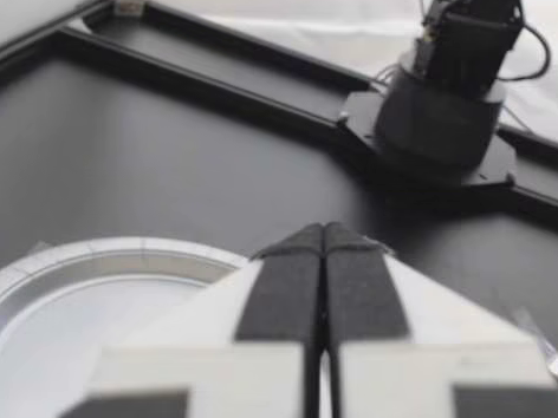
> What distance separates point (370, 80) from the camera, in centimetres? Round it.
89cm
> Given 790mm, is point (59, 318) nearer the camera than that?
yes
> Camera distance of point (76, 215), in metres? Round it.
0.56m
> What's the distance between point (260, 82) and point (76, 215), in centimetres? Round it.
34cm
